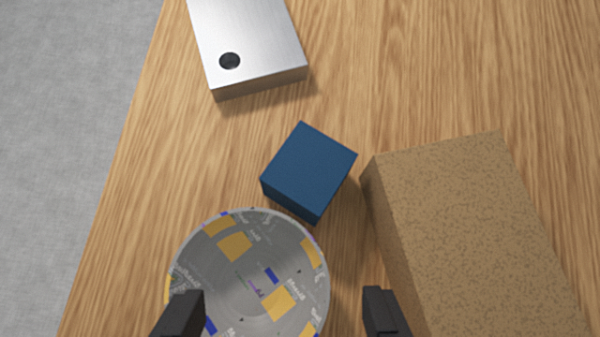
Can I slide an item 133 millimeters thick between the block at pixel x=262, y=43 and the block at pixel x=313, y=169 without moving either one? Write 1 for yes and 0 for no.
0

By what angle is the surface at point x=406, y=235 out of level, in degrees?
1°

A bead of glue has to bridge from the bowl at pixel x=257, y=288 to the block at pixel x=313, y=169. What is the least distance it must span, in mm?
11 millimeters

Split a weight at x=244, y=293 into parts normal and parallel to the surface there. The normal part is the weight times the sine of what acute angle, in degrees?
90°

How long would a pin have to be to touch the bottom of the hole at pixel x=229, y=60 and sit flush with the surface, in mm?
15 millimeters

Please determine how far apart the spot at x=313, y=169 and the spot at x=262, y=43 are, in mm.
149 millimeters

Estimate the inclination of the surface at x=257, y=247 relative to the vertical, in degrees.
53°

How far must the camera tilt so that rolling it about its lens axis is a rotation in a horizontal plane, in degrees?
19°

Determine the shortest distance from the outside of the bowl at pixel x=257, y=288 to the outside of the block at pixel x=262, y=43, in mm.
123 millimeters

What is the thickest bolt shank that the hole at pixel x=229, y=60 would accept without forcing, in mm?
22 millimeters

